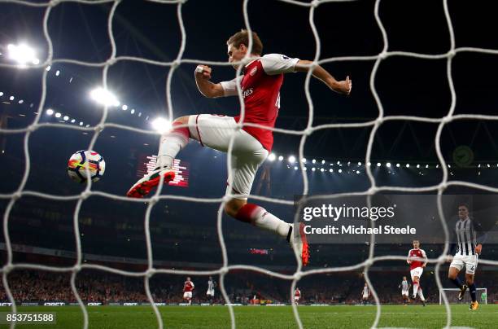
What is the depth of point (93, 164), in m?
4.320
